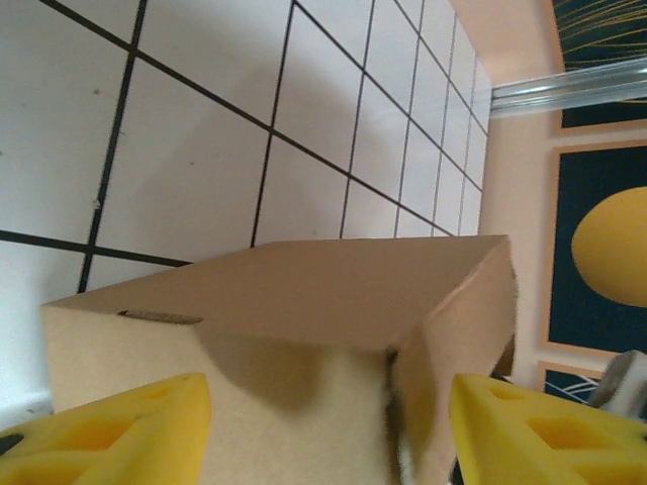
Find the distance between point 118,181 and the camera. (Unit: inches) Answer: around 7.6 in
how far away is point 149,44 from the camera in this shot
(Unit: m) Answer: around 0.203 m
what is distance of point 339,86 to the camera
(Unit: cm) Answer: around 33.5 cm
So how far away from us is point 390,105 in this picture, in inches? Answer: around 16.1 in
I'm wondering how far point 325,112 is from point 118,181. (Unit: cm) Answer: around 18.0 cm
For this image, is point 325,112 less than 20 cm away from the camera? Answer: no
